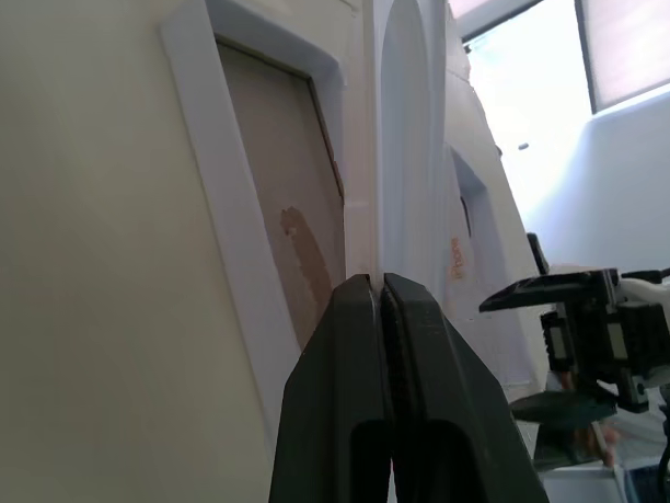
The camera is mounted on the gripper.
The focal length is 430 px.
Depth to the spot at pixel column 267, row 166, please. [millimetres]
I'd say 187 mm.

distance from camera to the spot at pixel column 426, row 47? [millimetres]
Close to 147 mm.

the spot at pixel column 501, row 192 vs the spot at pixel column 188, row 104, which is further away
Looks like the spot at pixel column 501, row 192.

